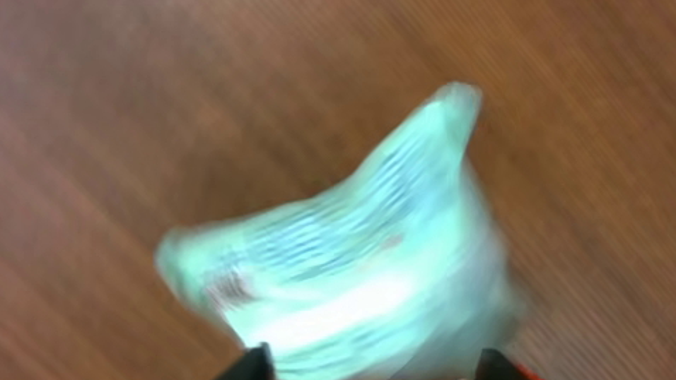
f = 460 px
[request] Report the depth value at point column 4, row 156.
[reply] The z-distance from the camera to point column 4, row 156 is 18.8cm.
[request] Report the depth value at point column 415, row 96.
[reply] The z-distance from the camera to point column 415, row 96 is 17.4cm.
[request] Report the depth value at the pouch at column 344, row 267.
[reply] The z-distance from the camera to the pouch at column 344, row 267 is 17.5cm.
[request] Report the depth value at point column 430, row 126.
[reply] The z-distance from the camera to point column 430, row 126 is 17.6cm.
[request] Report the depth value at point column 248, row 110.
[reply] The z-distance from the camera to point column 248, row 110 is 17.9cm.
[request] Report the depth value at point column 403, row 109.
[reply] The z-distance from the camera to point column 403, row 109 is 17.5cm.
